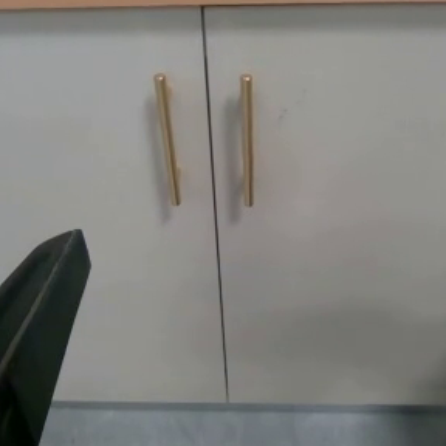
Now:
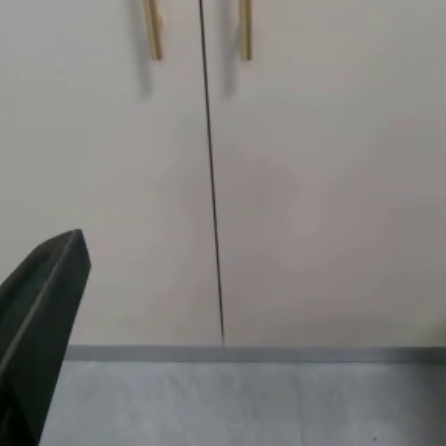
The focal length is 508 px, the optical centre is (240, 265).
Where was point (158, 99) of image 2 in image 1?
[176, 226]
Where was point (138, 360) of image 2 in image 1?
[152, 408]
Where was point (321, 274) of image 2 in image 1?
[312, 349]
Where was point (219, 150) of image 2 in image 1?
[225, 261]
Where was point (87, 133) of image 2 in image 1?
[116, 249]
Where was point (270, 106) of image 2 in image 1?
[268, 230]
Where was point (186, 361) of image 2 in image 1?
[194, 410]
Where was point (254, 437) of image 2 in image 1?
out of view
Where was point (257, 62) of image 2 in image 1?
[257, 201]
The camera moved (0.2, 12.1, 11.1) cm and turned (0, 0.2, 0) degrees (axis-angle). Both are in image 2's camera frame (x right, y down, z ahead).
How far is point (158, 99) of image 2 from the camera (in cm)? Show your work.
In image 1: (176, 226)
Lens distortion: small
With the camera's turn undone = (176, 226) rotated by (0, -0.2, 0) degrees = (174, 226)
Disparity in y = 226 - 99 = 127 px
Pixels from centre = 226 - 265 = -39 px
Depth = (focal length × move down - pixels from centre × move ahead) / disparity = (508 × 12.1 - (-39) × 11.1) / 127 = (6146.8 - (-432.9)) / 127 = 6579.7 / 127 = 51.8 cm
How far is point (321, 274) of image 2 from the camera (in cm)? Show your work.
In image 1: (312, 349)
Lens distortion: small
With the camera's turn undone = (312, 349) rotated by (0, -0.2, 0) degrees = (310, 349)
Disparity in y = 349 - 274 = 75 px
Pixels from centre = 349 - 265 = 84 px
Depth = (focal length × move down - pixels from centre × move ahead) / disparity = (508 × 12.1 - 84 × 11.1) / 75 = (6146.8 - 932.4) / 75 = 5214.4 / 75 = 69.5 cm
